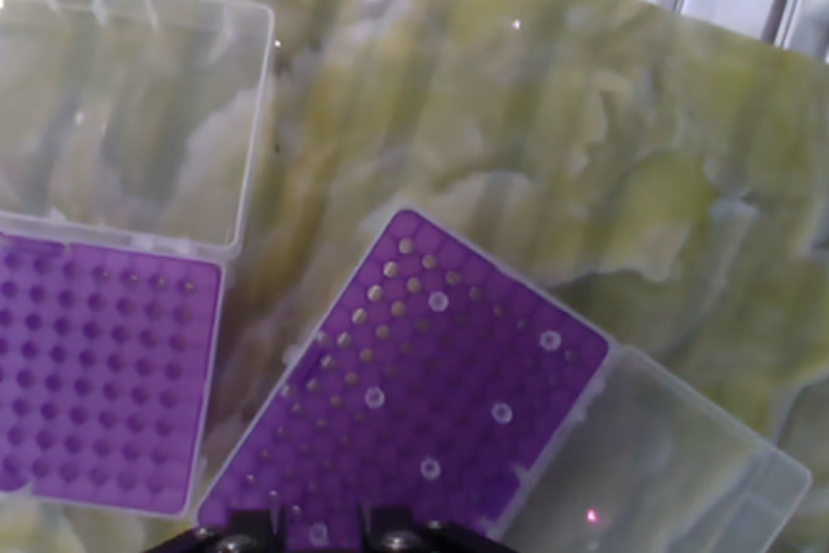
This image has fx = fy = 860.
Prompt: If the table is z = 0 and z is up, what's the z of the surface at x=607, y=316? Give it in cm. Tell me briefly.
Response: Its height is 0.0 cm.

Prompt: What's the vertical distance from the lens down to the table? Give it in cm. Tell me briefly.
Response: The camera is at 31.2 cm.

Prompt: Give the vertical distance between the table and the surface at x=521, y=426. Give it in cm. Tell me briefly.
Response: Its height is 4.5 cm.

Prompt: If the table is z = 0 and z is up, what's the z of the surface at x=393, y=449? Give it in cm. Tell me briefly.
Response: Its height is 4.4 cm.

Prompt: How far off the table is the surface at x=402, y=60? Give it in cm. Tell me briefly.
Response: Its height is 0.0 cm.

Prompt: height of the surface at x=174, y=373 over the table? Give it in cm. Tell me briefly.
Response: It's 4.4 cm up.

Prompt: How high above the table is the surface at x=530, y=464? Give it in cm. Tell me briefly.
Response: Its height is 4.5 cm.

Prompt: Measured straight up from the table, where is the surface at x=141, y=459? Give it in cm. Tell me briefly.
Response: It's 4.4 cm up.

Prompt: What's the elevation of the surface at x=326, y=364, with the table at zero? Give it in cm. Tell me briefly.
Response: Its height is 4.3 cm.

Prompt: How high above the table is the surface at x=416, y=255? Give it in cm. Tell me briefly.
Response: It's 4.3 cm up.

